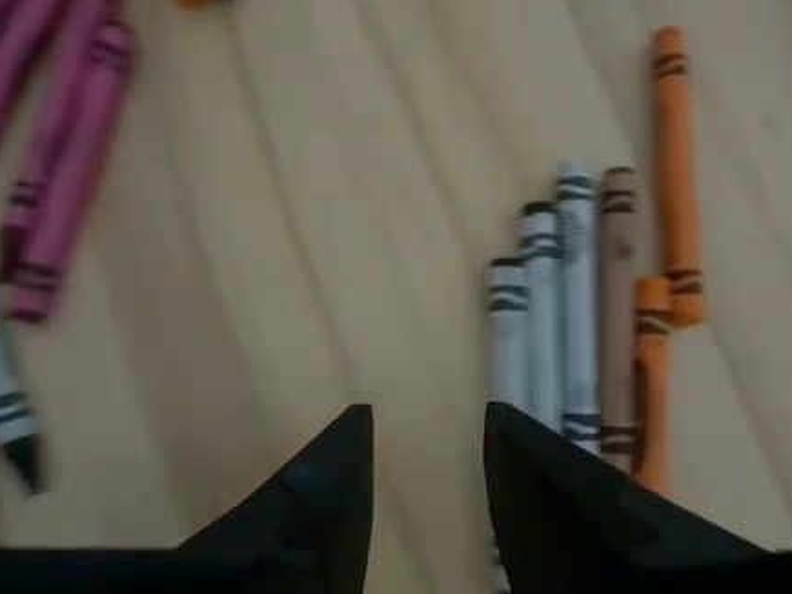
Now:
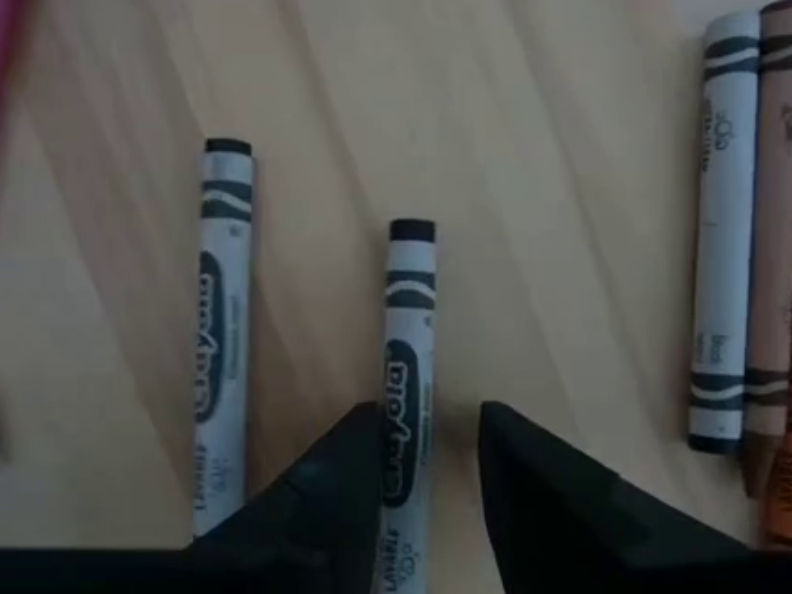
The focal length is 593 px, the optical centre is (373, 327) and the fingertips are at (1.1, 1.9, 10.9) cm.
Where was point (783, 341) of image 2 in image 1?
[622, 406]
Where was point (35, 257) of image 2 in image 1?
[88, 338]
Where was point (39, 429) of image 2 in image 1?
[78, 463]
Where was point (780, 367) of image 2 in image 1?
[620, 424]
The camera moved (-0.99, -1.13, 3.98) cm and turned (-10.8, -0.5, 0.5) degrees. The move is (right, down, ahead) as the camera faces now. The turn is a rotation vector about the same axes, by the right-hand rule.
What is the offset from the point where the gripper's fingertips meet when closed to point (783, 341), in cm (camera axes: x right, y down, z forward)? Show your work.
Match in image 1: (622, 406)
Lens distortion: small
Corrected for the turn = (622, 406) rotated by (10.8, 0.5, -0.5) degrees = (627, 292)
Disparity in x = 627 − 783 = -156 px
Pixels from centre = 627 − 373 = 254 px
Depth = (focal length × move right − pixels from centre × move ahead) ÷ disparity = (593 × (-0.99) − 254 × 3.98) ÷ (-156) = (-587.07 − 1010.92) ÷ (-156) = -1597.99 ÷ (-156) = 10.2 cm
Right of the camera = (x − centre x) × depth ÷ focal length = (783 − 373) × 10.2 ÷ 593 = 7.1 cm
Down from the camera = (y − centre y) × depth ÷ focal length = (341 − 327) × 10.2 ÷ 593 = 0.2 cm
Offset = (right, down, depth) − fingertips = (7.1, 0.2, 10.2) − (1.1, 1.9, 10.9) = (6.0, -1.7, -0.7) cm
Between the fingers? no
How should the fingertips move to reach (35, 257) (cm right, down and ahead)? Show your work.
Match in image 1: (88, 338)
Lens distortion: small
Corrected for the turn = (88, 338) rotated by (10.8, 0.5, -0.5) degrees = (90, 228)
Disparity in x = 90 − 35 = 55 px
Pixels from centre = 90 − 373 = -283 px
Depth = (focal length × move right − pixels from centre × move ahead) ÷ disparity = (593 × (-0.99) − (-283) × 3.98) ÷ 55 = (-587.07 − (-1126.34)) ÷ 55 = 539.27 ÷ 55 = 9.8 cm
Right of the camera = (x − centre x) × depth ÷ focal length = (35 − 373) × 9.8 ÷ 593 = -5.6 cm
Down from the camera = (y − centre y) × depth ÷ focal length = (257 − 327) × 9.8 ÷ 593 = -1.2 cm
Offset = (right, down, depth) − fingertips = (-5.6, -1.2, 9.8) − (1.1, 1.9, 10.9) = (-6.7, -3.1, -1.1) cm
Between the fingers? no
